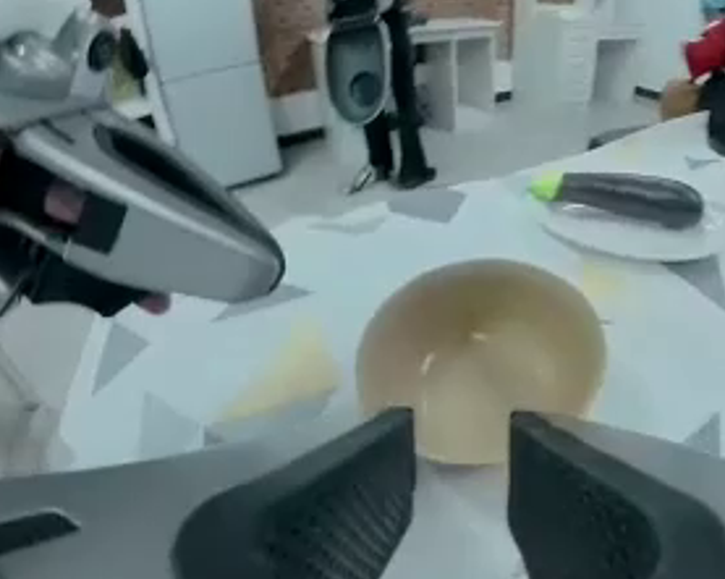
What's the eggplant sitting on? a white plate
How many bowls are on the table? There is one bowl.
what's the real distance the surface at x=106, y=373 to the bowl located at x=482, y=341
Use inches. 10 in
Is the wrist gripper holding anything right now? no, its jaws are open and empty
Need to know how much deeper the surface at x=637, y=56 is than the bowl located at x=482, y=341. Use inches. 91 in
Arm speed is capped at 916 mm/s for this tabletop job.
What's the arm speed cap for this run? 916 mm/s
